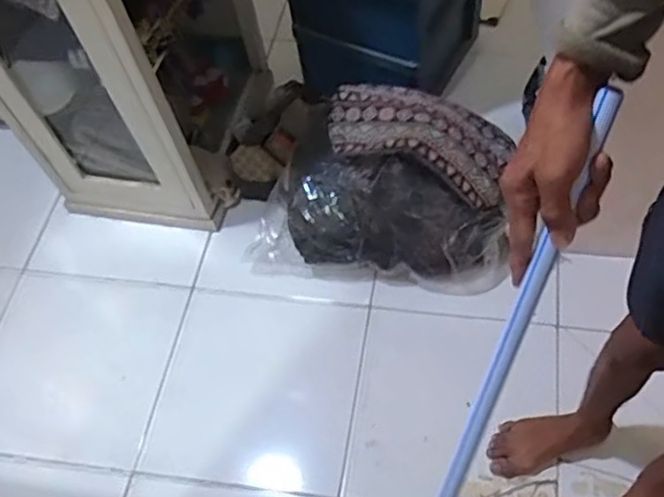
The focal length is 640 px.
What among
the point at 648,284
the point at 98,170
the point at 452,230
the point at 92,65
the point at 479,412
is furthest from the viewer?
the point at 98,170

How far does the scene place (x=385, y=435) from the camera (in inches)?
49.43

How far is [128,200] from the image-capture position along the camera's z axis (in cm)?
150.3

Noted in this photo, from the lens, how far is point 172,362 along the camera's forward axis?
4.513 ft

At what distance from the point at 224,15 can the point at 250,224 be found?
1.733 feet

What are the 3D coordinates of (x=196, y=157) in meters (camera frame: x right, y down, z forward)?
(-0.296, -0.200, 1.451)

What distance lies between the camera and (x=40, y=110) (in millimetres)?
1358

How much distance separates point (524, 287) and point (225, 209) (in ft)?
3.541

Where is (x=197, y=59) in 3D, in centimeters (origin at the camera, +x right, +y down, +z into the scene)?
(-31.6, -45.1, 157.3)

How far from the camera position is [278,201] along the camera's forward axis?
1457 millimetres

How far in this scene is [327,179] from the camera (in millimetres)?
1334

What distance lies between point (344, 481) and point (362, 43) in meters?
0.919

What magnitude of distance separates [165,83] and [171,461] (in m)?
0.834

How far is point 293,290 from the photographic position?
56.40 inches

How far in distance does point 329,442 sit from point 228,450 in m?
0.196

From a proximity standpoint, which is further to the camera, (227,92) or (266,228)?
(227,92)

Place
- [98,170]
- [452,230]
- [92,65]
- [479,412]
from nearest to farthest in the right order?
[479,412], [92,65], [452,230], [98,170]

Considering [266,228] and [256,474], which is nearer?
[256,474]

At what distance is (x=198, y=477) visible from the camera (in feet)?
4.127

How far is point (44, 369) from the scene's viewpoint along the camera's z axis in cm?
149.0

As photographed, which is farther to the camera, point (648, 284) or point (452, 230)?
point (452, 230)

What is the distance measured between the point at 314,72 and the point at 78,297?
2.498 feet

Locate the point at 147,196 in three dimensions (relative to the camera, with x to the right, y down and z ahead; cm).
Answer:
(-40.8, -11.6, 148.0)
